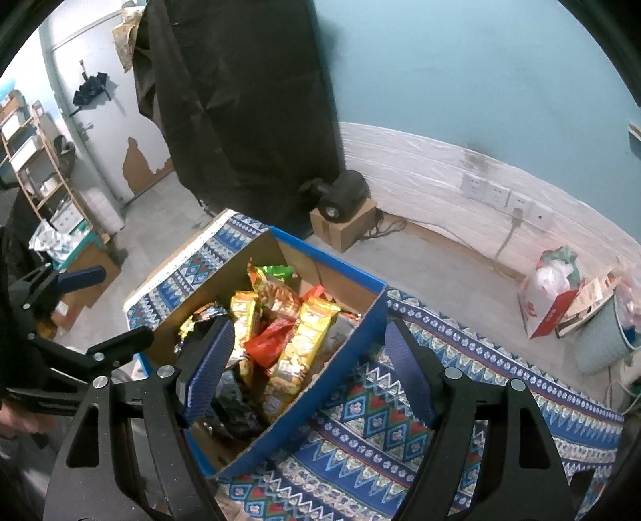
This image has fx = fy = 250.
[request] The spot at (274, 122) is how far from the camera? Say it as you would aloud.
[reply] twenty-six inches
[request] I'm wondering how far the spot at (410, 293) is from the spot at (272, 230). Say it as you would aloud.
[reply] twenty-three inches
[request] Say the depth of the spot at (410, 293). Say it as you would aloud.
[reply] thirty-one inches
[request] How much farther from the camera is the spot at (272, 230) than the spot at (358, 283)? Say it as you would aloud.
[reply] four inches
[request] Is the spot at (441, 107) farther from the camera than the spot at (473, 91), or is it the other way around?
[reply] the spot at (441, 107)
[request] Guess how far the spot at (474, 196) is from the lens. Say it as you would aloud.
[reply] twenty-six inches
